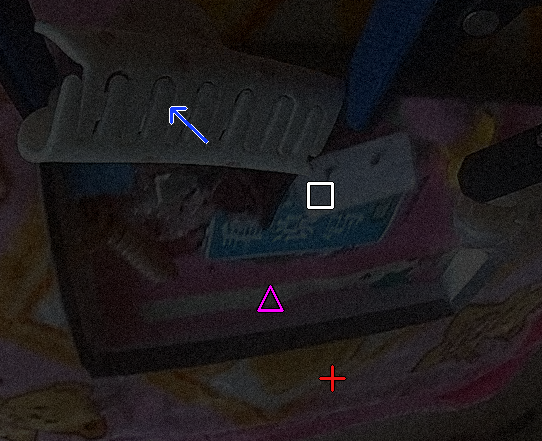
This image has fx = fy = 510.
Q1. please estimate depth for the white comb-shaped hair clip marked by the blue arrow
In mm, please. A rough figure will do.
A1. The z-distance from the camera to the white comb-shaped hair clip marked by the blue arrow is 101 mm.

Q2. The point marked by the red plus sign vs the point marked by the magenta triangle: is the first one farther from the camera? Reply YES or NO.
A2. YES

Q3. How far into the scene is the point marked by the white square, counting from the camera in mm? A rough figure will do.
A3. In camera coordinates, the point marked by the white square has a depth of 273 mm.

